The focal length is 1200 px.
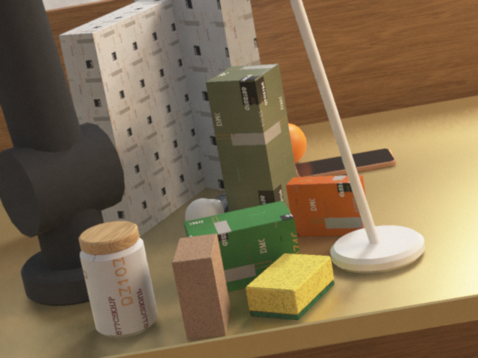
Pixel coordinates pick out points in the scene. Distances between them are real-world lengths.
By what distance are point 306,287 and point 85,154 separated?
0.317m

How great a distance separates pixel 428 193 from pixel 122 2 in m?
0.663

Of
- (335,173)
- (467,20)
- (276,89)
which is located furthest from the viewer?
(467,20)

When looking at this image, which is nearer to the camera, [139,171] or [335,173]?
[139,171]

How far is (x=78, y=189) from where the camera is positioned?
140.5 centimetres

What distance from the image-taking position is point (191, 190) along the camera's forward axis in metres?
1.731

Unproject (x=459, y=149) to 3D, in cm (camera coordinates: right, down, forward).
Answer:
(32.0, -4.3, 174.2)

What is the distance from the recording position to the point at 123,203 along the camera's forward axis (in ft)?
5.219

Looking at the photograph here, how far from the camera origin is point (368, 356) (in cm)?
218.7

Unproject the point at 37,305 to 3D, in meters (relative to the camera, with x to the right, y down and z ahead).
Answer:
(-0.242, 0.152, 1.446)

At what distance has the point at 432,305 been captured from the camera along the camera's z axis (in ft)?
4.174

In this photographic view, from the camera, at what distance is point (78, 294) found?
142.1 cm

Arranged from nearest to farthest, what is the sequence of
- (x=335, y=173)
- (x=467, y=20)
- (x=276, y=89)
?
(x=276, y=89) → (x=335, y=173) → (x=467, y=20)

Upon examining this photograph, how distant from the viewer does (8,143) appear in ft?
6.688

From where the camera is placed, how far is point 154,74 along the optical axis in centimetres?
164.5

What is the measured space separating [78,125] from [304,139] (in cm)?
45.9

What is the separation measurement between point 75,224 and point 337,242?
12.31 inches

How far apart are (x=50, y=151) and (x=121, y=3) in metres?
0.626

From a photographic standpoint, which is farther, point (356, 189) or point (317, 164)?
point (317, 164)

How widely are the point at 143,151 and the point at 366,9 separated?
562 mm

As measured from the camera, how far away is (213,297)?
4.152 feet

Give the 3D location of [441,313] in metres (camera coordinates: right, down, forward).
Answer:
(0.216, 0.143, 1.276)

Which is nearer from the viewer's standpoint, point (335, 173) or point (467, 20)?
point (335, 173)
